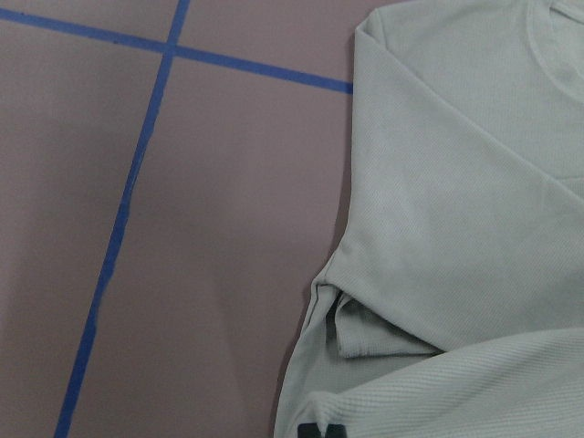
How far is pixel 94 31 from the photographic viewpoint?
0.364m

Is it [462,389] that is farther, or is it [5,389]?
[5,389]

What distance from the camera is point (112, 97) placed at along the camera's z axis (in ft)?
1.167

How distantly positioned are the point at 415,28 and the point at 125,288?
327mm

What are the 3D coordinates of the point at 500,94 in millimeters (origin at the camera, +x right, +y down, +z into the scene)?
(176, -108, 358)

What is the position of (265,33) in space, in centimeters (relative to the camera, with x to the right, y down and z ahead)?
(-2.3, -16.3, 36.8)

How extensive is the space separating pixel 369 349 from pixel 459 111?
0.685 ft

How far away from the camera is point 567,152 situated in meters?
0.351

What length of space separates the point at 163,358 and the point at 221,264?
8.3 cm

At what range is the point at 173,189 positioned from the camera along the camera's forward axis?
0.349m

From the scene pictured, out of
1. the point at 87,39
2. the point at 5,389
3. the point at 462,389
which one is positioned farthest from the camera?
the point at 87,39

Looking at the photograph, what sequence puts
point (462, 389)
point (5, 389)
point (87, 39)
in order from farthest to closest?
point (87, 39) → point (5, 389) → point (462, 389)

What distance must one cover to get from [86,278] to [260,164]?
16.5 centimetres

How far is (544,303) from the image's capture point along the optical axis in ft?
1.088

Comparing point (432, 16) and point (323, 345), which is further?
point (432, 16)

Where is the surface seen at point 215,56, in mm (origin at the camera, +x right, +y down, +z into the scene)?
(-66, -142, 365)

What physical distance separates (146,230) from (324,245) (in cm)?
14.3

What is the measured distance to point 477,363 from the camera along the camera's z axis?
0.228 metres

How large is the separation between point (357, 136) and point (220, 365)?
212 millimetres

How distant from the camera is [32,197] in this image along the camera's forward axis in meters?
0.346

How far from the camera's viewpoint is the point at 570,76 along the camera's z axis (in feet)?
1.193

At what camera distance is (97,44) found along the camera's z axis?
1.191 feet

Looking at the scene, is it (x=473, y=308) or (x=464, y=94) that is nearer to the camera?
(x=473, y=308)
